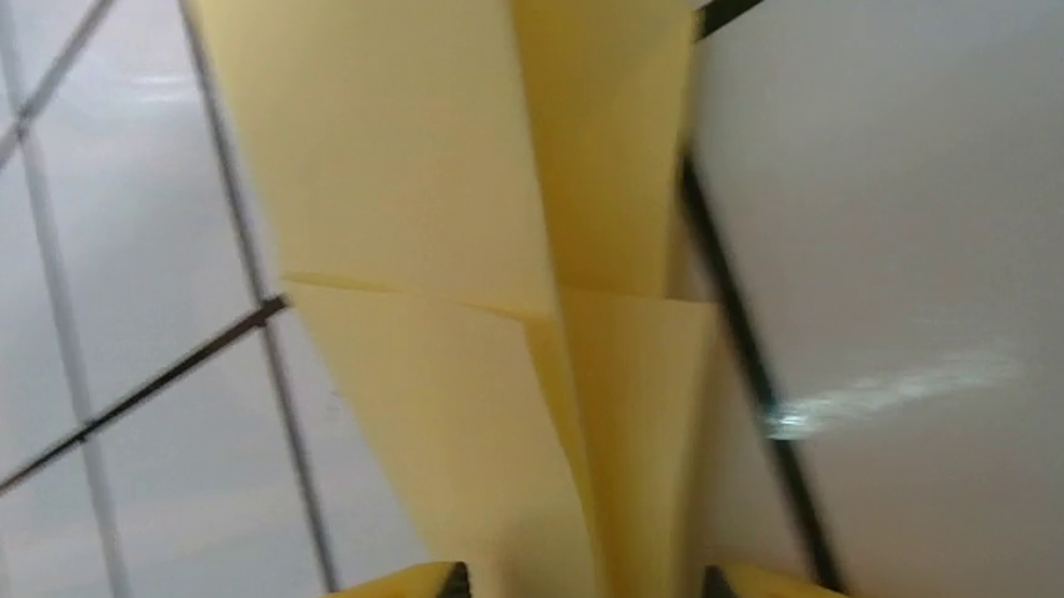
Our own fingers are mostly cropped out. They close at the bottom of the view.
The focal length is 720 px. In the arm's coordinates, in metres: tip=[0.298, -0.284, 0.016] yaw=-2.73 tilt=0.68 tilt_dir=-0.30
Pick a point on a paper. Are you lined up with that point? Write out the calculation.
Paper: pixel (450, 71)
Spot straight below the gripper: (617, 578)
Offset right in the image ≈ -0.030 m
Offset up in the image ≈ 0.075 m
Image right, in the arm's axes = (cos(yaw), sin(yaw)) = (cos(-2.73), sin(-2.73)) = (-0.916, -0.400)
Image up, in the arm's axes = (-sin(yaw), cos(yaw)) = (0.400, -0.916)
Move = offset right * image right + offset up * image up = -0.030 * (-0.916, -0.400) + 0.075 * (0.400, -0.916) = (0.057, -0.057) m
New position = tip + move = (0.298, -0.284) + (0.057, -0.057) = (0.355, -0.341) m
Length of the move = sqrt(0.057^2 + (-0.057)^2) = 0.081 m
Lined up (within 0.02 m)? 0.081 >= 0.02, so no
